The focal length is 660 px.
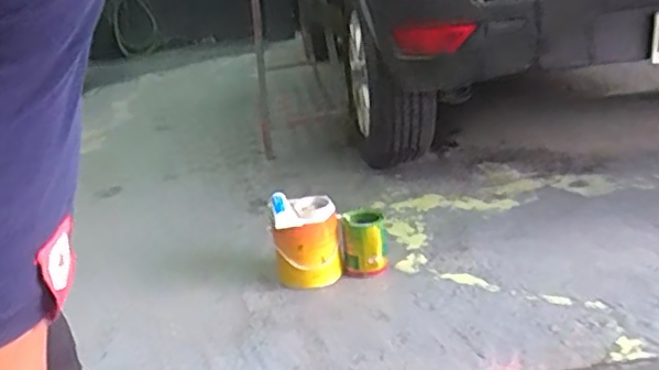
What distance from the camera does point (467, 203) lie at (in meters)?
1.829

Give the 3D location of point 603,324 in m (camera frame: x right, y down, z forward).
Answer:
(0.515, 0.261, 1.281)

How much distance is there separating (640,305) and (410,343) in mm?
453

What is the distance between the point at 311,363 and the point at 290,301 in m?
0.226

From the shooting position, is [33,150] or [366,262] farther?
[366,262]

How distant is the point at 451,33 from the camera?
1678mm

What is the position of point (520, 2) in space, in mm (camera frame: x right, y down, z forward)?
(454, -434, 1572)

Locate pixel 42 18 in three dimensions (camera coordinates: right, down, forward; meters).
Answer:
(-0.088, -0.051, 0.197)

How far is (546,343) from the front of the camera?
1.231 metres

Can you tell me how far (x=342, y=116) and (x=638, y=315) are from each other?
4.914 feet

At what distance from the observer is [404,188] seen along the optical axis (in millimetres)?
2039

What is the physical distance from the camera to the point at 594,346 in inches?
47.93

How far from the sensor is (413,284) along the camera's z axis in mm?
1482

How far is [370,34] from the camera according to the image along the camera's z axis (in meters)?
1.894

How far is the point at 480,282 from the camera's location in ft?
4.729

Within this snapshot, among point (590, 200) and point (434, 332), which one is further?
point (590, 200)

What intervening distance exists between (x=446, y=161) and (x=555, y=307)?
0.901 meters

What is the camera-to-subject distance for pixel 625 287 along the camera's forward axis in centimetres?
136.0

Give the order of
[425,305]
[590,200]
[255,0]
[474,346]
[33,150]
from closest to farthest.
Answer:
[33,150] → [474,346] → [425,305] → [590,200] → [255,0]

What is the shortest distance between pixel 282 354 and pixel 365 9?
1062mm

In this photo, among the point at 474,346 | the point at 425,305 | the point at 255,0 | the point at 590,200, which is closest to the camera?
the point at 474,346

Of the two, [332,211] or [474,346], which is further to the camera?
[332,211]

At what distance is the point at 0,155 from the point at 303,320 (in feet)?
3.913
